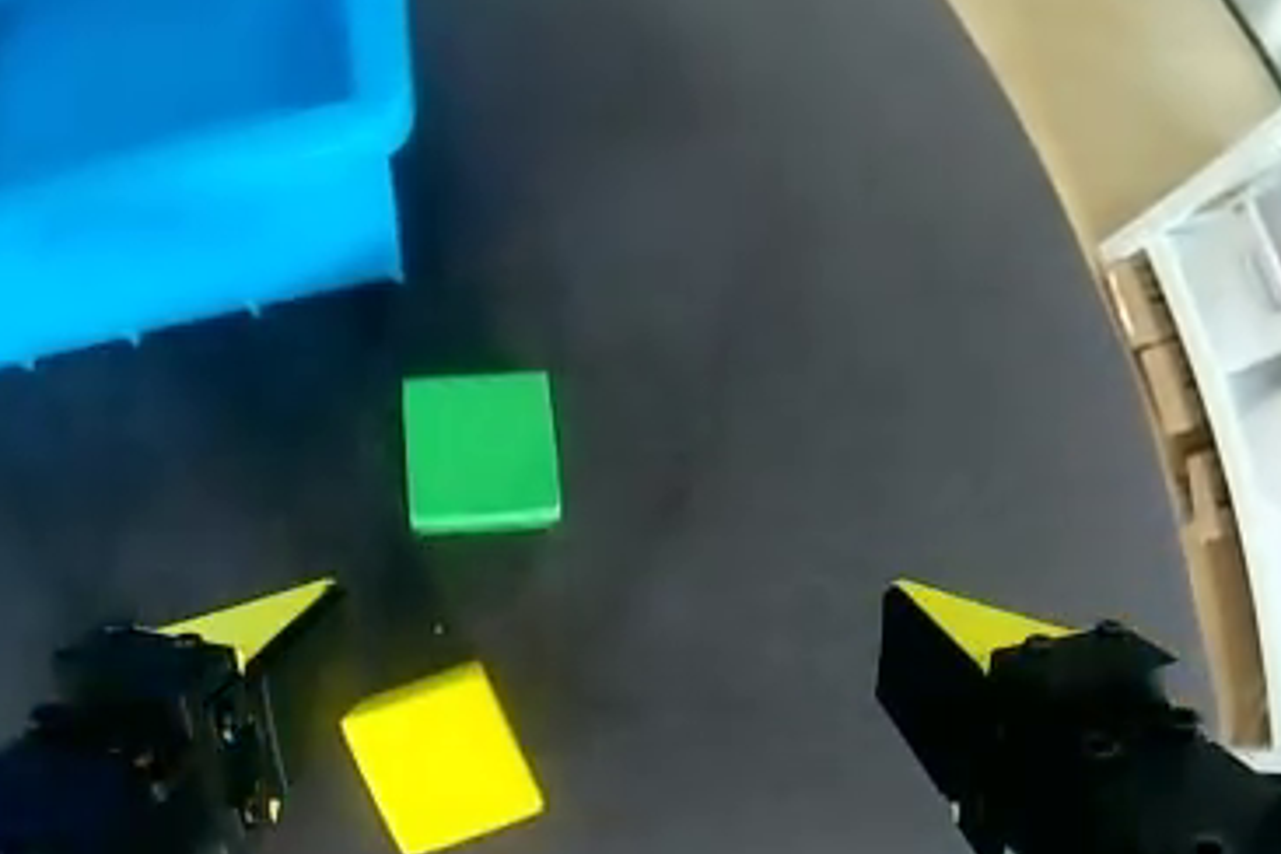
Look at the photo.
Measure the width of the small green cube @ (474, 432) from the image. Reply in plain English.
Around 0.029 m, I'd say.
Next: the small green cube @ (474, 432) or the yellow cube @ (435, 754), which is closer to the camera? Reply in plain English.
The yellow cube is nearer.
